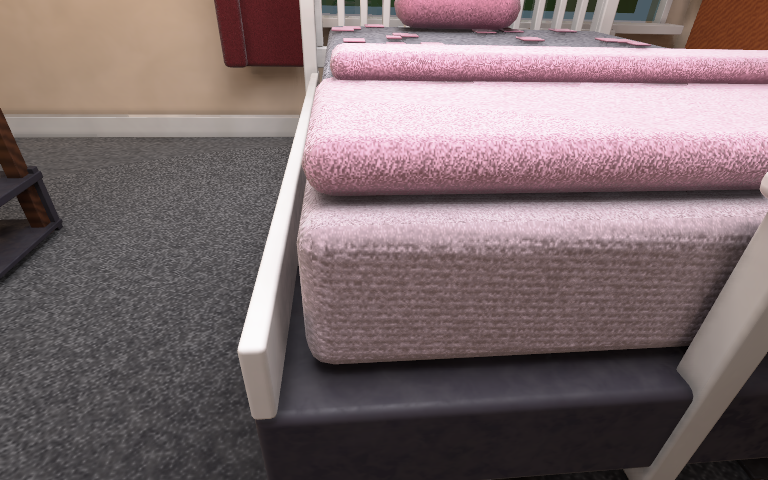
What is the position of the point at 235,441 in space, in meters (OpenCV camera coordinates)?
(-0.343, 0.465, 0.974)

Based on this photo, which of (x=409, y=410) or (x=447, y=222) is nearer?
(x=447, y=222)

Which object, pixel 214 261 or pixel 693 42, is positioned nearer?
pixel 214 261

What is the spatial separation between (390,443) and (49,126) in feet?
9.777

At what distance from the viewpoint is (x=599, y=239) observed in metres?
0.640

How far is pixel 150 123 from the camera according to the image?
2.641 m

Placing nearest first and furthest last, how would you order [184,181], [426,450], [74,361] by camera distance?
[426,450]
[74,361]
[184,181]

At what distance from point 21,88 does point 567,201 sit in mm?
3192

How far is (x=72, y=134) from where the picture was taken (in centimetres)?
263.4

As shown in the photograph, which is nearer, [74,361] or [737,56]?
[737,56]

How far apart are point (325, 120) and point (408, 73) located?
33.3 centimetres

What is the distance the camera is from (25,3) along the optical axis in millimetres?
2303

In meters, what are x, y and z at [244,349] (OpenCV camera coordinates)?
(-0.193, 0.151, 0.583)

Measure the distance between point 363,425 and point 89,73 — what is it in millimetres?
2822

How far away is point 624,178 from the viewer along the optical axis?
66.4 centimetres

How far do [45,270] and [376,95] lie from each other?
1.416 metres

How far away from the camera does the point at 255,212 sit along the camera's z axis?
189.6 cm

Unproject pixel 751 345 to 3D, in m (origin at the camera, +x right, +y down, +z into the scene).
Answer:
(0.573, 0.164, 0.657)

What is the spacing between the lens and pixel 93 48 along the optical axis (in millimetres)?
2446

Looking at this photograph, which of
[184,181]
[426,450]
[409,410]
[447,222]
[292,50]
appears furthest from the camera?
[292,50]

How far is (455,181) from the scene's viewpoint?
2.101 feet

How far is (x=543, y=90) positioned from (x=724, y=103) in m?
0.352

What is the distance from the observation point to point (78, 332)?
1248mm
